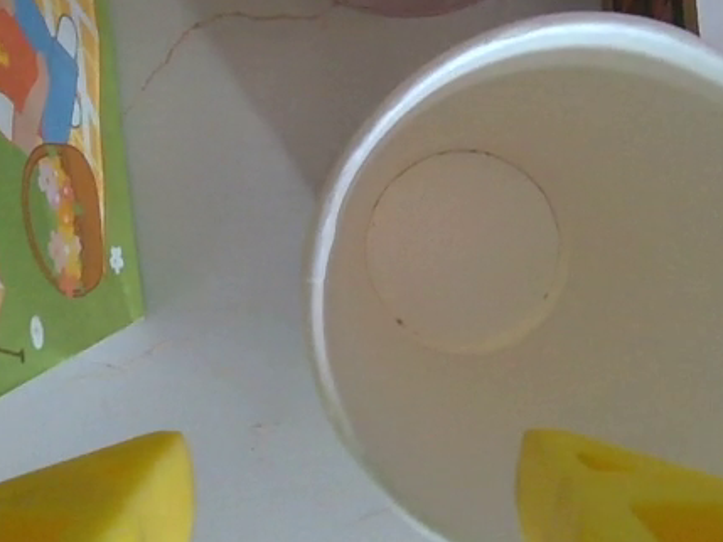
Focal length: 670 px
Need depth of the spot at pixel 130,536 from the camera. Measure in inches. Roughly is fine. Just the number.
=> 3
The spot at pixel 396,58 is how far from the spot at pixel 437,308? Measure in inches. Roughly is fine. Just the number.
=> 3
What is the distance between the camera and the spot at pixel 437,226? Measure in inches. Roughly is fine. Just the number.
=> 8
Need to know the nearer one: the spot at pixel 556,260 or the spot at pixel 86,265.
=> spot at pixel 86,265
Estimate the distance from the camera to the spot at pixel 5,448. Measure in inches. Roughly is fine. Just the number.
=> 8
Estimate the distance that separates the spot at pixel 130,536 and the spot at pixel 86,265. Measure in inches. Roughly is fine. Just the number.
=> 5
